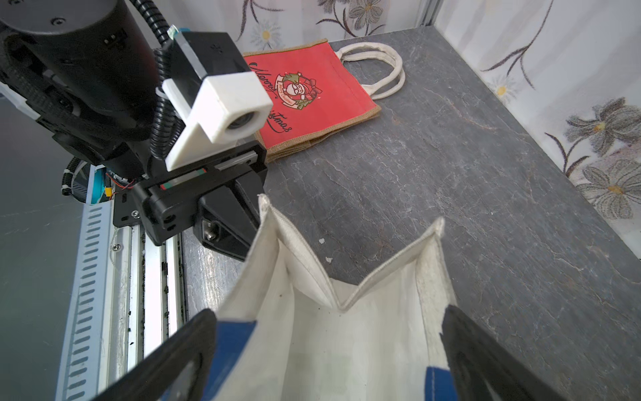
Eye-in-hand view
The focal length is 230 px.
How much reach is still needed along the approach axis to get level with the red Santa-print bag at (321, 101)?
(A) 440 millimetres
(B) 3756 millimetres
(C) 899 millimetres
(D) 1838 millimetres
A

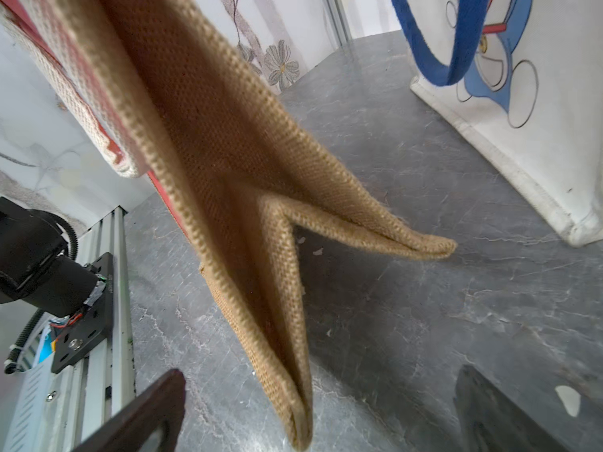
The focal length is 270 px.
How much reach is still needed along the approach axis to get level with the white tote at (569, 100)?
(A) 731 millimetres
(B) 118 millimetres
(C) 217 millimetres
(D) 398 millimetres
B

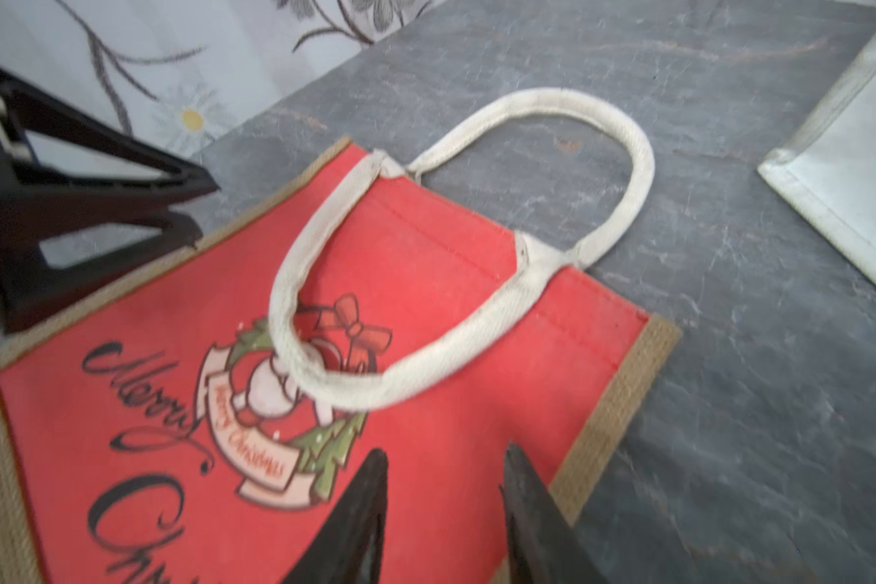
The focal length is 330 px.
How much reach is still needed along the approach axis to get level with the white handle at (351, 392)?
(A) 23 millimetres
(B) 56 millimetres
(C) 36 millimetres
B

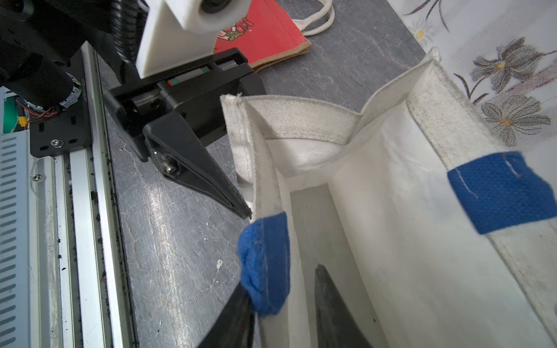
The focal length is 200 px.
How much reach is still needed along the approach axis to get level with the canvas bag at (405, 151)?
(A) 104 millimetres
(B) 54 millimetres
A

